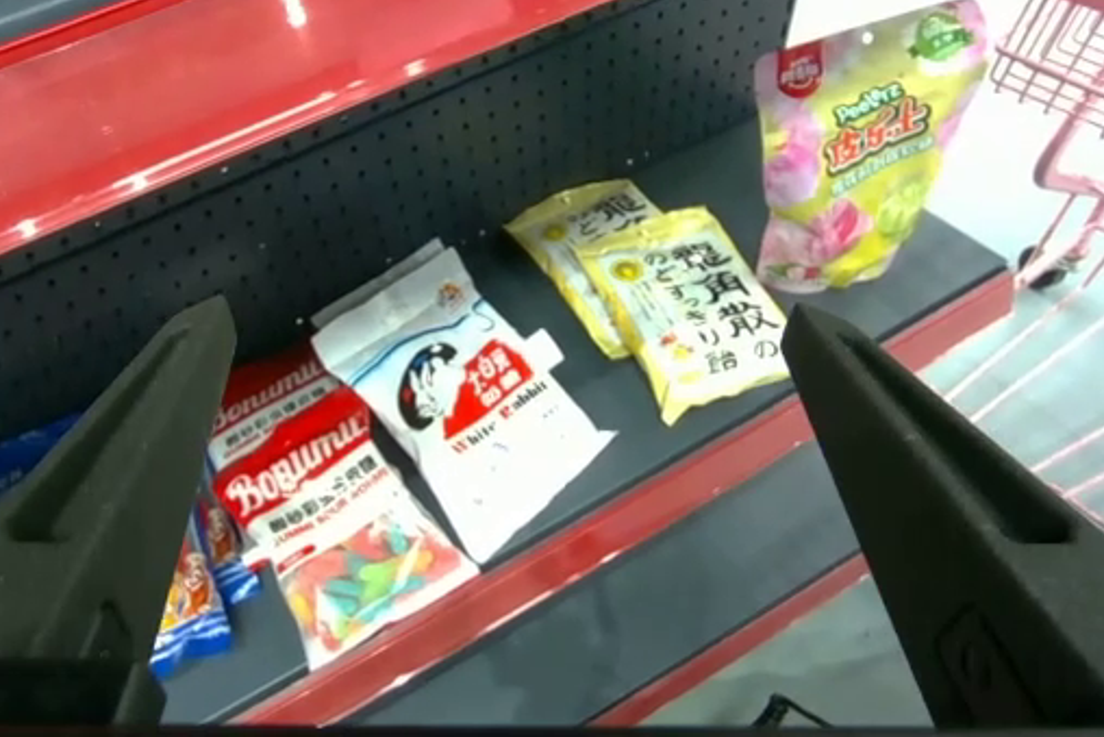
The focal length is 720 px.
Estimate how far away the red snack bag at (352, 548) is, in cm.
52.6
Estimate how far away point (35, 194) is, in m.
0.17
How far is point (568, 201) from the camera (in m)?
0.69
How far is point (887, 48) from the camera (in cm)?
50.5
